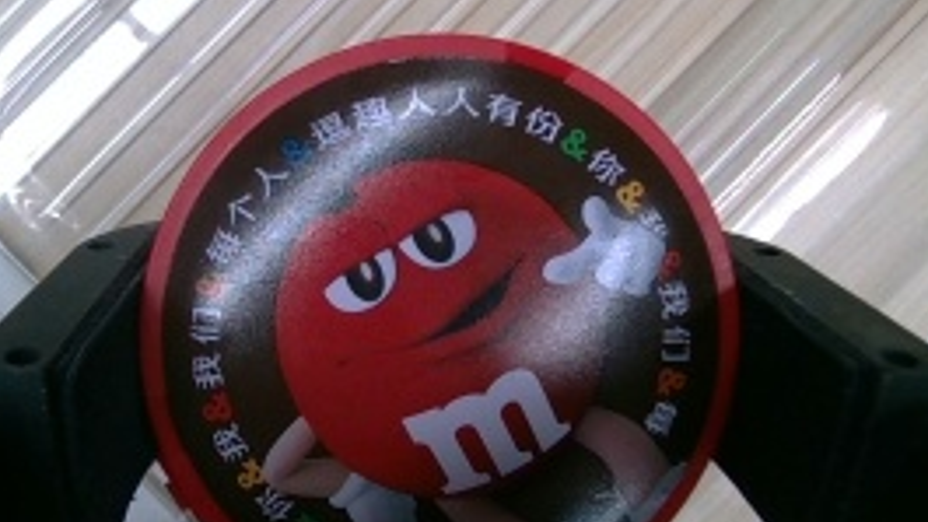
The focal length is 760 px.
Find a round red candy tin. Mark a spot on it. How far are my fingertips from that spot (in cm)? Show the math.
Where the fingertips would meet: pixel (442, 290), depth ≈ 11.2 cm
Round red candy tin: pixel (439, 299), depth ≈ 7.6 cm
Ahead = object depth - fingertip depth = 7.6 - 11.2 = -3.6 cm
Right of the fingertips ≈ -0.3 cm
Down from the fingertips ≈ 0.0 cm
Straight-line distance = √(ahead² + right² + down²) = √((-3.6)² + (-0.3)² + 0.0²) = 3.6 cm
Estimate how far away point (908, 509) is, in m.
0.071
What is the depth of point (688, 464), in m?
0.078
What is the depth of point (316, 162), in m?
0.076
